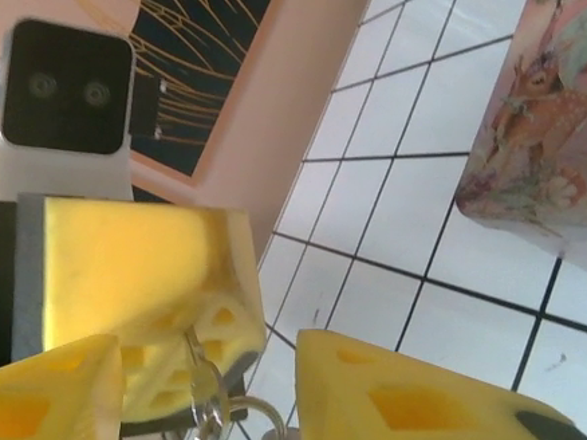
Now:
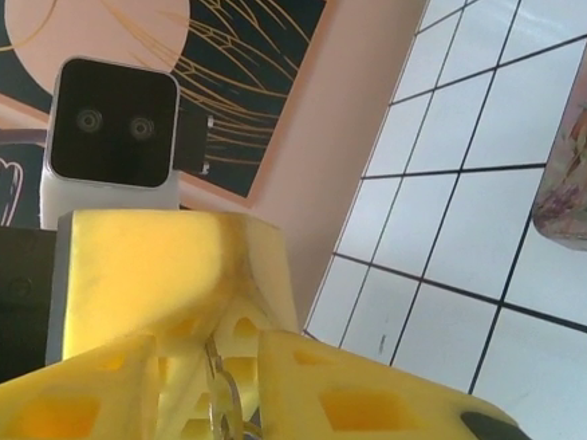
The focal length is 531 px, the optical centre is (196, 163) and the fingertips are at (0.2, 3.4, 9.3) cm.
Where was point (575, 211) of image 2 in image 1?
[492, 193]
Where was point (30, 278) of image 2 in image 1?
out of view
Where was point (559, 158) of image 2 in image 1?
[481, 146]
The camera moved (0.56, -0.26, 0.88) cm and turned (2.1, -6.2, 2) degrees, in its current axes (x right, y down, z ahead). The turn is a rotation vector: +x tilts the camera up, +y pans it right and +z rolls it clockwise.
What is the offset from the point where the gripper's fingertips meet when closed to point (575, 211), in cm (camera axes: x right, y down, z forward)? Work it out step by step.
Same point in image 1: (492, 193)
Lens distortion: small
Without the rotation = (492, 193) rotated by (-2.1, 6.2, -2) degrees = (575, 203)
Parallax in y = 203 - 211 = -8 px, too small to triangulate
Estimated depth ≈ 21.1 cm
Right of the camera ≈ 15.3 cm
Down from the camera ≈ 1.9 cm
From the fingertips = (right, down, depth) - fingertips = (15.3, 1.9, 21.1) - (0.2, 3.4, 9.3) = (15.1, -1.5, 11.8) cm
Between the fingers? no
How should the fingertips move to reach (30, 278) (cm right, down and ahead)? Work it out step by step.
Same point in image 1: out of view, so can't triangulate
Estimated depth ≈ 15.3 cm
Right of the camera = (x - centre x) × depth / focal length = (30 - 196) × 15.3 / 531 = -4.8 cm
Down from the camera = (y - centre y) × depth / focal length = (278 - 163) × 15.3 / 531 = 3.3 cm
From the fingertips = (right, down, depth) - fingertips = (-4.8, 3.3, 15.3) - (0.2, 3.4, 9.3) = (-5.0, -0.1, 6.0) cm
Between the fingers? no
